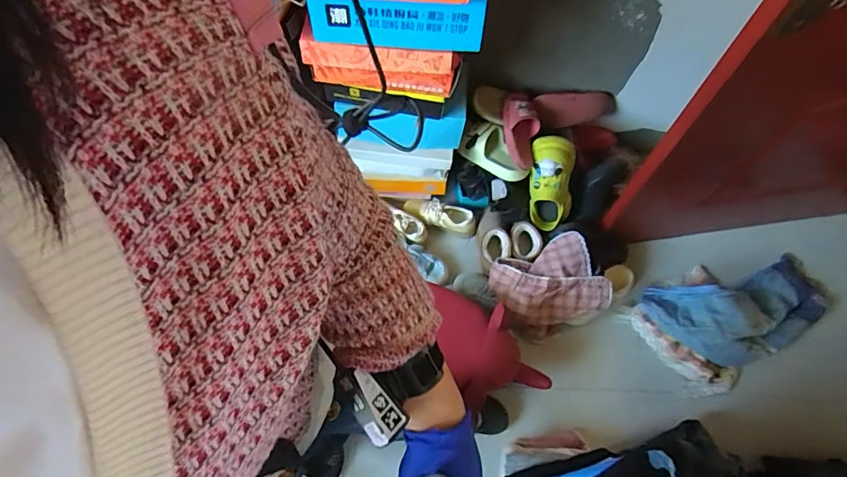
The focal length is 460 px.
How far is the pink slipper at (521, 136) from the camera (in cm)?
128.7
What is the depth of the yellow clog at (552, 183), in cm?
131.2
